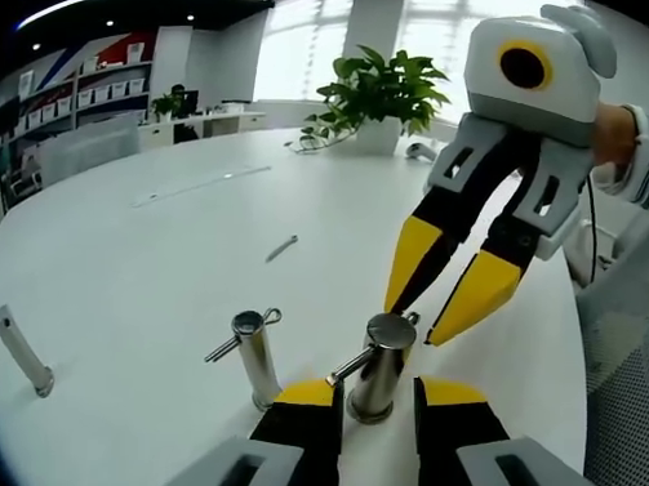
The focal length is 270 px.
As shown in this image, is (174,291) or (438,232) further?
(174,291)

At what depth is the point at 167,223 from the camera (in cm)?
31.0

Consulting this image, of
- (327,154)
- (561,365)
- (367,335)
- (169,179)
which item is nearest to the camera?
(367,335)

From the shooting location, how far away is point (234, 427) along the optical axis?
11.4cm

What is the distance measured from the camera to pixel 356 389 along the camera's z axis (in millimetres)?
115

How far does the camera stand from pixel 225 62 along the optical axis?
3.769 meters

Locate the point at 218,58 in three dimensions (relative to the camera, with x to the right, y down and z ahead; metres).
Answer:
(-2.060, -3.289, 3.845)

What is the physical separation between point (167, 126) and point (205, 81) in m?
2.761

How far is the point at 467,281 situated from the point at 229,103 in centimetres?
398.3

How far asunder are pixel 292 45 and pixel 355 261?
3.809 metres

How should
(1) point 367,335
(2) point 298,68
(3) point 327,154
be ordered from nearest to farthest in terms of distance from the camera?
(1) point 367,335, (3) point 327,154, (2) point 298,68

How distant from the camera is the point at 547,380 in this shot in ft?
0.427

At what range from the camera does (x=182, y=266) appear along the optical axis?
0.773ft

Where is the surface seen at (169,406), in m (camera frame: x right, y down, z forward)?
(-0.093, 0.088, 0.117)

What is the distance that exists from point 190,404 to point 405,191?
46.5 centimetres

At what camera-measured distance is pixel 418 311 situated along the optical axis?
7.95 inches

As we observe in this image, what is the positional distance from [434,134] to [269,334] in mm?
2469

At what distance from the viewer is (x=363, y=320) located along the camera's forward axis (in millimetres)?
192

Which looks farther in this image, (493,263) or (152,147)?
(152,147)

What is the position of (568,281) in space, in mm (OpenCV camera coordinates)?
(316, 47, 250)

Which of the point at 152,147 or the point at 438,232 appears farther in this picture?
the point at 152,147

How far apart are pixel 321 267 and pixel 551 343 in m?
0.221

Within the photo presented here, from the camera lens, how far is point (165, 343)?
157 millimetres
